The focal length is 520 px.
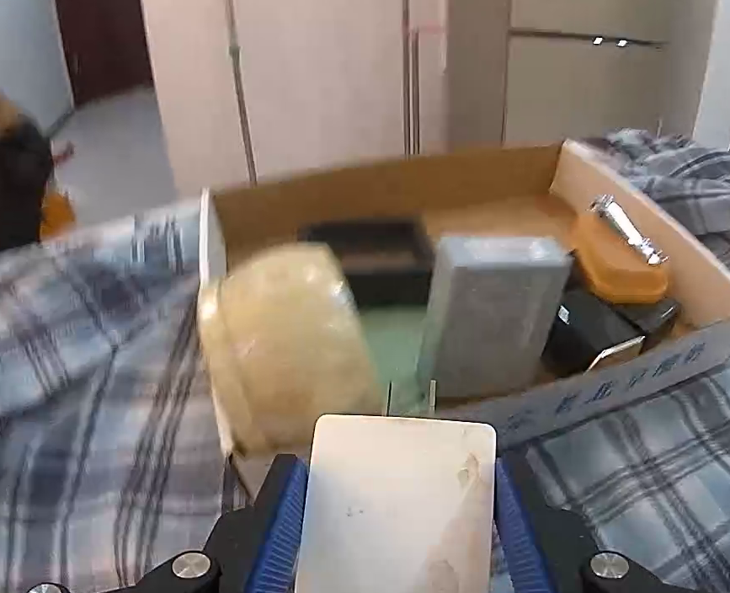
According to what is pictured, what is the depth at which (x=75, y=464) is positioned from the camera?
19.2 centimetres

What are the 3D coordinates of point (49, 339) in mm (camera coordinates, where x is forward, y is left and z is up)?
(235, 166, -19)

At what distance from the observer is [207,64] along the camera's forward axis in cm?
143.3

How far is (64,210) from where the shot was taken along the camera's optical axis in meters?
1.921

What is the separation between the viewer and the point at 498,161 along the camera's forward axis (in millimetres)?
324

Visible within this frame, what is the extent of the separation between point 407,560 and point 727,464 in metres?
0.159

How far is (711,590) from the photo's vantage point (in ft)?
0.432

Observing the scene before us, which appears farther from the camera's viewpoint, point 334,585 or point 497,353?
point 497,353

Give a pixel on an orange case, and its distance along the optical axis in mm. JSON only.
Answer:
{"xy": [620, 269], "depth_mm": 224}

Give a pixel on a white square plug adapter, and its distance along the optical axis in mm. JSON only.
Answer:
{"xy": [398, 514], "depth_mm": 112}

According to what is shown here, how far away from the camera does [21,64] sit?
8.637ft

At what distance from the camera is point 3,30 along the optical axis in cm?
233.7

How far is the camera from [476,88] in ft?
4.594

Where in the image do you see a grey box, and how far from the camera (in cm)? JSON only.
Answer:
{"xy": [493, 312], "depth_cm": 18.4}

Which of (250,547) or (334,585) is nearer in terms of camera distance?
(250,547)

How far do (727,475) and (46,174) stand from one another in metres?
1.461

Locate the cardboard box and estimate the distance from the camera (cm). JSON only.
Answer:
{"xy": [632, 383], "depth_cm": 19.1}

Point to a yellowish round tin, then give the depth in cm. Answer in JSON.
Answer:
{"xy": [283, 349], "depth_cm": 14.7}

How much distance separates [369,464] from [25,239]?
1440mm

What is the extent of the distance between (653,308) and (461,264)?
0.400 feet

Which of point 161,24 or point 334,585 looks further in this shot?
point 161,24

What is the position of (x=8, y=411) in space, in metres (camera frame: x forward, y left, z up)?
(0.198, 0.170, -0.050)
